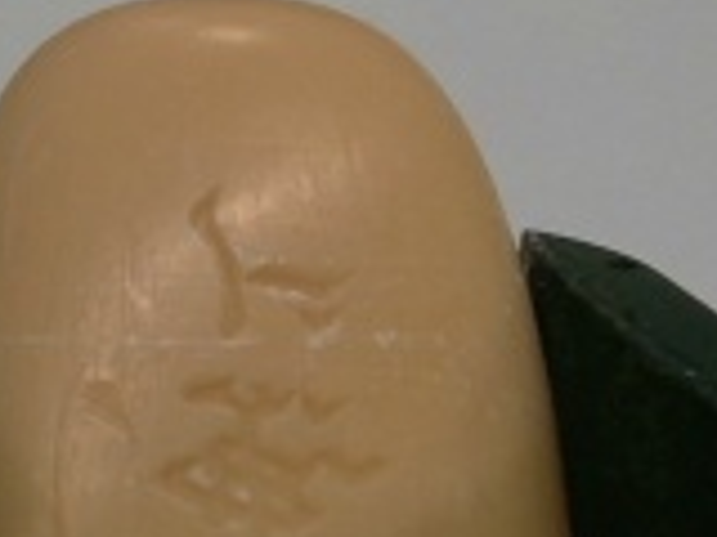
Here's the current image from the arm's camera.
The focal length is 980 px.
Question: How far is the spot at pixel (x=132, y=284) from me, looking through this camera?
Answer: 7.2 cm

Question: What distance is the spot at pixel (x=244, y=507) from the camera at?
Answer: 6.9 cm

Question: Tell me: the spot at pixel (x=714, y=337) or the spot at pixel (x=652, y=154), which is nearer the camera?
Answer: the spot at pixel (x=714, y=337)

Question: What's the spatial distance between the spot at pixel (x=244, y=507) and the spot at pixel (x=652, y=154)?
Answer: 24.2 cm

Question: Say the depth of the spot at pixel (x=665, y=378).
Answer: 7.8 cm

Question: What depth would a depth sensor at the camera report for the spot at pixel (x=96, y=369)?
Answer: 7.0 cm

